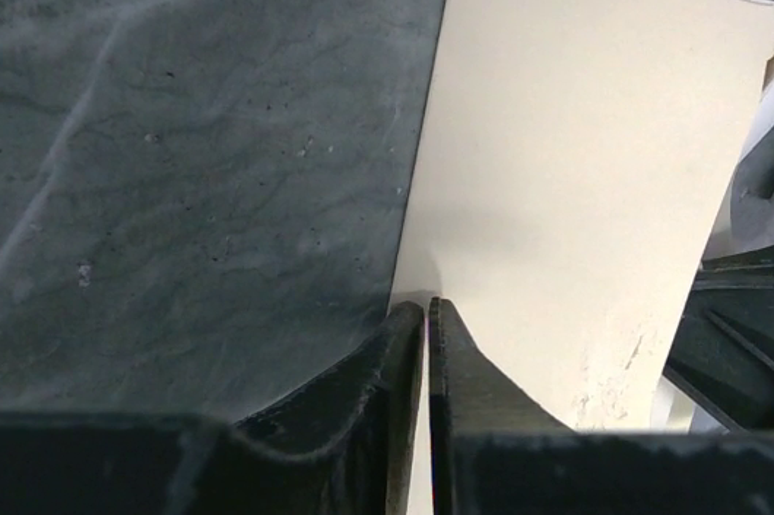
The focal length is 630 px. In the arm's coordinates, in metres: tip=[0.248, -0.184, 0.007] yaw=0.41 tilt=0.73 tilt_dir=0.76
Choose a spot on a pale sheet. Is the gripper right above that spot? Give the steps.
Pale sheet: at (599, 63)
Going straight down, the gripper lands at: (412, 302)
Error right in the image ≈ 0.048 m
Error up in the image ≈ 0.049 m
Image right, in the arm's axes = (cos(yaw), sin(yaw)) = (cos(0.41), sin(0.41)) = (0.917, 0.399)
Image up, in the arm's axes = (-sin(yaw), cos(yaw)) = (-0.399, 0.917)
Move = error right * image right + error up * image up = 0.048 * (0.917, 0.399) + 0.049 * (-0.399, 0.917) = (0.024, 0.064) m
Goal = tip + move = (0.248, -0.184) + (0.024, 0.064) = (0.272, -0.120) m
Length of the move = sqrt(0.024^2 + 0.064^2) = 0.068 m
Lined up (within 0.02 m)? 0.068 >= 0.02, so no
